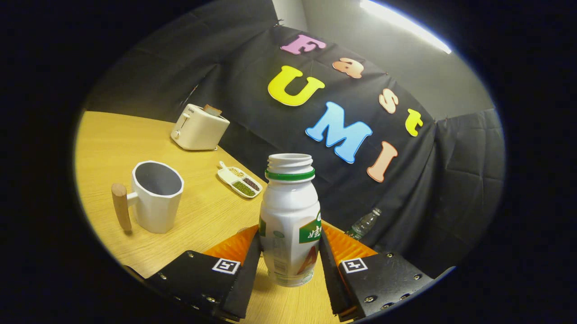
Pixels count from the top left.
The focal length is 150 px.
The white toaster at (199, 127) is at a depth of 48.3 cm.
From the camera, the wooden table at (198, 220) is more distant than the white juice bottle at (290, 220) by 15.3 cm.
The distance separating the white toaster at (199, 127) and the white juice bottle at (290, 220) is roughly 57.9 cm.
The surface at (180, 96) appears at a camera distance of 73.6 cm.
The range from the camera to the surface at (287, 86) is 84.0 cm.
